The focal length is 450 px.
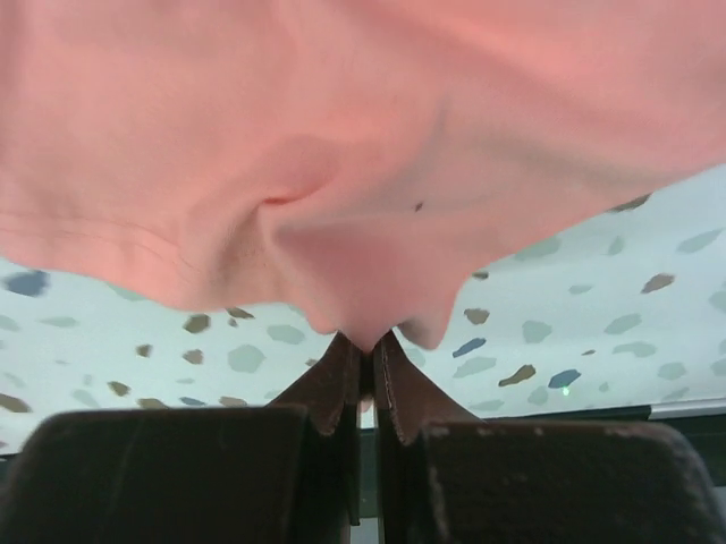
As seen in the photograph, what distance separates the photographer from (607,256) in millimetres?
155

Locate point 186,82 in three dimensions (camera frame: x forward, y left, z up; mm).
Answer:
(114, 48, 51)

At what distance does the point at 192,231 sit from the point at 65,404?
147 mm

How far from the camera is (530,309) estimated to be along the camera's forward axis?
17.3cm

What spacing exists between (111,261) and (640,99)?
0.541ft

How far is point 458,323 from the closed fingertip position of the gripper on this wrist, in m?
0.05

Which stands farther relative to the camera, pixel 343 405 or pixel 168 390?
pixel 168 390

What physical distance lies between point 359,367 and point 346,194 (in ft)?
0.17

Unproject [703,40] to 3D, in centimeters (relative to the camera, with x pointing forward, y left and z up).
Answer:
(10.6, -8.0, 5.8)

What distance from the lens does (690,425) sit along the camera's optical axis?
0.746 ft

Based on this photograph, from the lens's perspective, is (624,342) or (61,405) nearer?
(624,342)

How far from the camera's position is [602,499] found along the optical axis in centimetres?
3.0

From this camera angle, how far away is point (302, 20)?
10.4 cm

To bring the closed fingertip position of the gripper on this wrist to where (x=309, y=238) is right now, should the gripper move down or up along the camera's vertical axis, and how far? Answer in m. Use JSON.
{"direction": "up", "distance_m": 0.030}

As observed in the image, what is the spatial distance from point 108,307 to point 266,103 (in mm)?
107

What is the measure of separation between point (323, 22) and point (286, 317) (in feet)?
0.35

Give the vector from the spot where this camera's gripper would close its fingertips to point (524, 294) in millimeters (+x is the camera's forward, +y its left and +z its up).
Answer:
(18, -59, 12)

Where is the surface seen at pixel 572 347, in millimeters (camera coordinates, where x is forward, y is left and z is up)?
(189, -85, -29)

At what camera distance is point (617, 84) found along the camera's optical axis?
113mm

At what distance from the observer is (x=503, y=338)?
185mm

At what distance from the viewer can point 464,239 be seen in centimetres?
14.4

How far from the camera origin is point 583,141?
119 millimetres

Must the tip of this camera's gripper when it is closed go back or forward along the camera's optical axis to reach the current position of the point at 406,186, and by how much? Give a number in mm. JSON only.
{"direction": "back", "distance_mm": 20}

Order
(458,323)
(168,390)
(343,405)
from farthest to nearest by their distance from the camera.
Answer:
(168,390)
(458,323)
(343,405)

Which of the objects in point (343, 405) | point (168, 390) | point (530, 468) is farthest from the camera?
point (168, 390)

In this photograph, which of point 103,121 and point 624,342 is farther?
point 624,342

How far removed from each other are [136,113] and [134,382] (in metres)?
0.14
